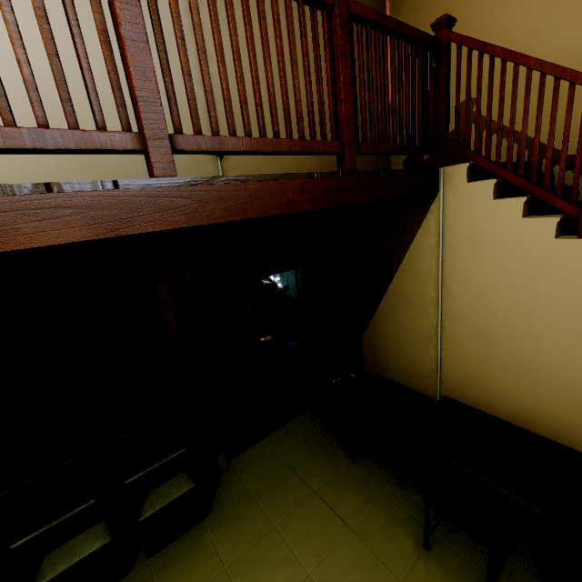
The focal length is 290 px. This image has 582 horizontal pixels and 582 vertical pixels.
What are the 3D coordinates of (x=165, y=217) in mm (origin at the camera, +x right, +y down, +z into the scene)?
(-530, -311, 1234)

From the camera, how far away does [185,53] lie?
1.22 meters

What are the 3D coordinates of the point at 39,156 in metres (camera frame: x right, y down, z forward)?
(-1.78, -0.95, 2.06)

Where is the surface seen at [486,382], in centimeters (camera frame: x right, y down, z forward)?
(176, 82, 262)

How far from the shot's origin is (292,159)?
3.33 m

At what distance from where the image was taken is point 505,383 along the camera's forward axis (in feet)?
8.20

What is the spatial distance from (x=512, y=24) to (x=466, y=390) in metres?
3.73

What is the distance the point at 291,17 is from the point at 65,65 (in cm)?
172

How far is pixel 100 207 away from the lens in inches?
43.0

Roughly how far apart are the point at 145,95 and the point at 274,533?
3.38 metres

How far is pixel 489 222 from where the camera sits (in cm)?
228

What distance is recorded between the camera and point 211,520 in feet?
9.36

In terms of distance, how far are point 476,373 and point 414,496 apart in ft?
4.45

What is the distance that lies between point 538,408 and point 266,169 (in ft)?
10.8

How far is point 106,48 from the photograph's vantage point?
1064 mm

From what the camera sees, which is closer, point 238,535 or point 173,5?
point 173,5

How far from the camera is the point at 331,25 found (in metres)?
1.67

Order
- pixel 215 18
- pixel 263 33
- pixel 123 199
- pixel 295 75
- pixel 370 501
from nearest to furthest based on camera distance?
pixel 123 199
pixel 215 18
pixel 263 33
pixel 295 75
pixel 370 501

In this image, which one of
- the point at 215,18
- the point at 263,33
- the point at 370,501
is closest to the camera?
the point at 215,18

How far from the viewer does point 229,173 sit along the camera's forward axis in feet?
9.55

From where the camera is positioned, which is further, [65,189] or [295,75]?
[295,75]

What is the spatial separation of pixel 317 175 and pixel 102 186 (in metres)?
1.09

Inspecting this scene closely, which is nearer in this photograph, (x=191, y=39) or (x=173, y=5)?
(x=173, y=5)
